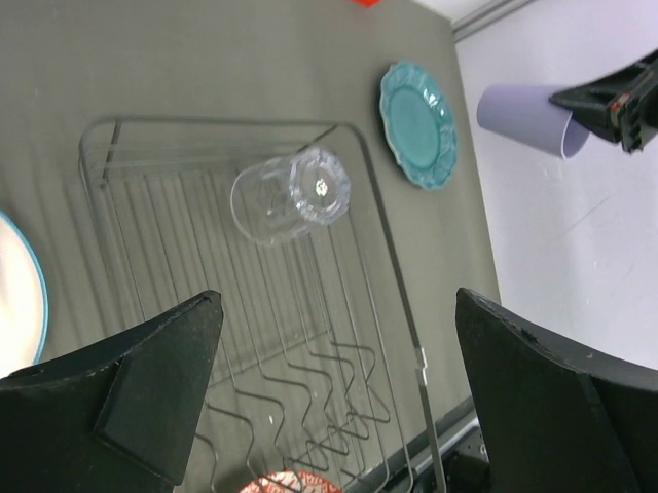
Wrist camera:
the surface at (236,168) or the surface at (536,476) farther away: the surface at (236,168)
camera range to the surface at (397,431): 54 centimeters
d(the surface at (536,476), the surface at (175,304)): 33 centimeters
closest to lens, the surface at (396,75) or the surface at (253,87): the surface at (253,87)
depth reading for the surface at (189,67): 40 centimeters
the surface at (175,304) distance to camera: 36 centimeters
